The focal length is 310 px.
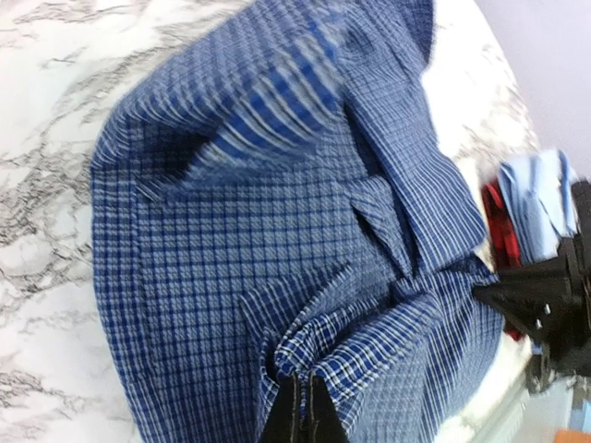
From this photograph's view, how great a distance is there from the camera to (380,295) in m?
0.21

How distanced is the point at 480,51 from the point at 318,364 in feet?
1.71

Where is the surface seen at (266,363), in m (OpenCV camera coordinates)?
(-0.018, 0.070, 0.151)

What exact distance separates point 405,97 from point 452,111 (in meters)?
0.13

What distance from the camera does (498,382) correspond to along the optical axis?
12.51 inches

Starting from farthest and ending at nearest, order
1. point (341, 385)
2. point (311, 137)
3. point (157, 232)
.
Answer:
point (157, 232), point (341, 385), point (311, 137)

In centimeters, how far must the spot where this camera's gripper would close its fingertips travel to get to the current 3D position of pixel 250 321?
8.1

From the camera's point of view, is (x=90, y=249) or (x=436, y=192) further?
(x=436, y=192)

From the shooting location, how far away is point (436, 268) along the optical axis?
218 millimetres

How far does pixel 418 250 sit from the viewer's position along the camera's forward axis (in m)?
0.21

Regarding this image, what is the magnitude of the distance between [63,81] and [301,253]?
0.631 ft

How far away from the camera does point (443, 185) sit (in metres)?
0.22

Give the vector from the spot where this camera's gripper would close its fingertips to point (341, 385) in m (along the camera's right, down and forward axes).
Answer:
(0.018, 0.023, 0.043)

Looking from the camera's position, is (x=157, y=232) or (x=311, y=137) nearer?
(x=311, y=137)

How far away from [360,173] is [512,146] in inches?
13.30

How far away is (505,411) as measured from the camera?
0.33m

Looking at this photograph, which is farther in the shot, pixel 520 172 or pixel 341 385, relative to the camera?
pixel 520 172

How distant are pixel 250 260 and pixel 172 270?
1.78 inches

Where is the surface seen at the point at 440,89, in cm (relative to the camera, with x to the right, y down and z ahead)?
(16.0, -16.0, 31.2)

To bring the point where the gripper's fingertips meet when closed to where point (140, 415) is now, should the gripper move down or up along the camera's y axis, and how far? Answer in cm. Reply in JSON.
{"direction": "down", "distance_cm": 5.5}

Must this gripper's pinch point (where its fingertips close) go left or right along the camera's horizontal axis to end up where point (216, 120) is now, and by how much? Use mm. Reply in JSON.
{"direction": "left", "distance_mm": 30}

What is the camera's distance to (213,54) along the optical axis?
0.312 feet

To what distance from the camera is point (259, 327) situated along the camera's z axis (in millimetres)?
168

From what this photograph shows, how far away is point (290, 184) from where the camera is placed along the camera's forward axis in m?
0.19

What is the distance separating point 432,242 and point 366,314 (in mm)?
72

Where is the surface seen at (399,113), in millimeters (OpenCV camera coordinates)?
(77, -89, 225)

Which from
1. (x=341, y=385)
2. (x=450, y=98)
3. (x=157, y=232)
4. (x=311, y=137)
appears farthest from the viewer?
(x=450, y=98)
